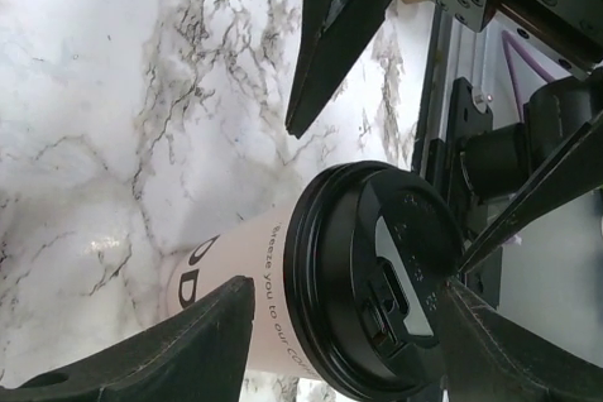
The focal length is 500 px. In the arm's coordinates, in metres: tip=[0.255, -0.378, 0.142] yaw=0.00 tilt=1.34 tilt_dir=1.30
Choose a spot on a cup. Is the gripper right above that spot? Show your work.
Cup: pixel (345, 272)
Where the gripper would land: (334, 291)
Offset right in the image ~ 0.001 m
Offset up in the image ~ 0.005 m
Image right, in the arm's axes = (cos(yaw), sin(yaw)) = (cos(0.00), sin(0.00)) = (1.000, 0.000)
Image up, in the arm's axes = (-sin(yaw), cos(yaw)) = (0.000, 1.000)
Move = offset right * image right + offset up * image up = 0.001 * (1.000, 0.000) + 0.005 * (0.000, 1.000) = (0.001, 0.005) m
New position = tip + move = (0.255, -0.378) + (0.001, 0.005) = (0.256, -0.373) m
Distance to move = sqrt(0.001**2 + 0.005**2) = 0.005 m
Lined up (within 0.02 m)? 0.005 < 0.02, so yes
